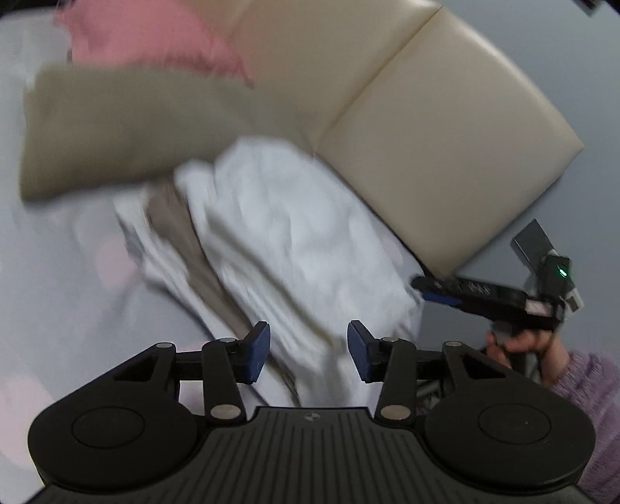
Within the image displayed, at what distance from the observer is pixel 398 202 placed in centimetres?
68.8

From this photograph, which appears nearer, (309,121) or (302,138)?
(302,138)

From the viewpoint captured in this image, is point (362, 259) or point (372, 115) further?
point (372, 115)

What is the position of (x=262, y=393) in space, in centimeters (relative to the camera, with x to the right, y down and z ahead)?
(-4.2, 11.0, 22.5)

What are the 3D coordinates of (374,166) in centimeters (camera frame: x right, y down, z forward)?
(14.9, -23.0, 67.2)

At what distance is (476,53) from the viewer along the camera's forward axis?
45.4 centimetres

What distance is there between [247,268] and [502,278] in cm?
73.8

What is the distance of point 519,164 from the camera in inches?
20.53

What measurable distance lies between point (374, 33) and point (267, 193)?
1.862ft

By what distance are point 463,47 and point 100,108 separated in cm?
69.8

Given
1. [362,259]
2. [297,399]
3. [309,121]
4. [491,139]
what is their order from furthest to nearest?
[309,121]
[491,139]
[362,259]
[297,399]

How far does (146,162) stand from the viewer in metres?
0.28

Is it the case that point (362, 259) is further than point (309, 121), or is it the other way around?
point (309, 121)

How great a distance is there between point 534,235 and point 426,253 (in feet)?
1.01

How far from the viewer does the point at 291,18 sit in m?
0.56

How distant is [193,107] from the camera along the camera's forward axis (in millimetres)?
338

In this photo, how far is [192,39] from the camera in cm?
48.3

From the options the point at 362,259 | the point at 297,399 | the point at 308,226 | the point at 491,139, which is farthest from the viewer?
the point at 491,139

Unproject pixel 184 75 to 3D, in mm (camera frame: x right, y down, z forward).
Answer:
(-207, -300, 369)

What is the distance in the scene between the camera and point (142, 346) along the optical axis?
199 millimetres

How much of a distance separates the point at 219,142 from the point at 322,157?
0.40 meters

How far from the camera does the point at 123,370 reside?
0.07 metres

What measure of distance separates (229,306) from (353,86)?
607mm
